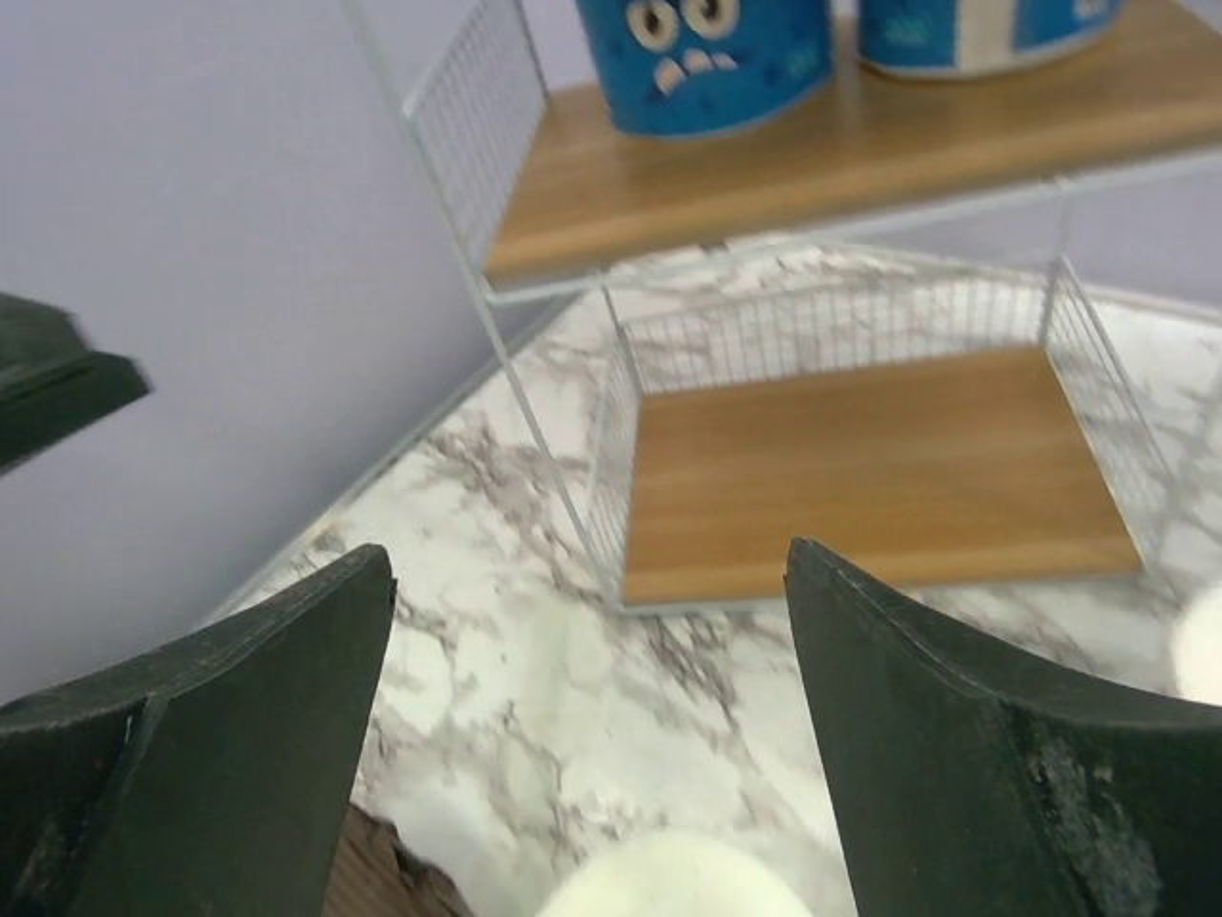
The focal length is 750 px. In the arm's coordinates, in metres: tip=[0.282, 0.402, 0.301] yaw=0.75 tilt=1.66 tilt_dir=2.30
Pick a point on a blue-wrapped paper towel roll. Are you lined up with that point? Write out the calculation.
Blue-wrapped paper towel roll: pixel (923, 39)
Going straight down, the gripper lands at: (724, 848)
Offset right in the picture ~ 0.136 m
Offset up in the picture ~ 0.243 m
Picture right, in the arm's axes = (cos(yaw), sin(yaw)) = (cos(0.75), sin(0.75)) = (0.732, 0.682)
Picture up, in the arm's axes = (-sin(yaw), cos(yaw)) = (-0.682, 0.732)
Move = offset right * picture right + offset up * picture up = 0.136 * (0.732, 0.682) + 0.243 * (-0.682, 0.732) = (-0.066, 0.271) m
New position = tip + move = (0.282, 0.402) + (-0.066, 0.271) = (0.216, 0.673) m
Distance to move = sqrt((-0.066)**2 + 0.271**2) = 0.279 m
Lined up (within 0.02 m)? 0.279 >= 0.02, so no
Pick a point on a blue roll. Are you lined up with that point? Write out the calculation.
Blue roll: pixel (690, 67)
Going straight down, the gripper lands at: (724, 848)
Offset right in the picture ~ 0.042 m, after correcting for the viewing angle (in raw pixels, the point is left of the landing spot)
Offset up in the picture ~ 0.246 m
Picture right, in the arm's axes = (cos(yaw), sin(yaw)) = (cos(0.75), sin(0.75)) = (0.732, 0.682)
Picture up, in the arm's axes = (-sin(yaw), cos(yaw)) = (-0.682, 0.732)
Move = offset right * picture right + offset up * picture up = 0.042 * (0.732, 0.682) + 0.246 * (-0.682, 0.732) = (-0.137, 0.209) m
New position = tip + move = (0.282, 0.402) + (-0.137, 0.209) = (0.145, 0.611) m
Distance to move = sqrt((-0.137)**2 + 0.209**2) = 0.250 m
Lined up (within 0.02 m)? 0.250 >= 0.02, so no
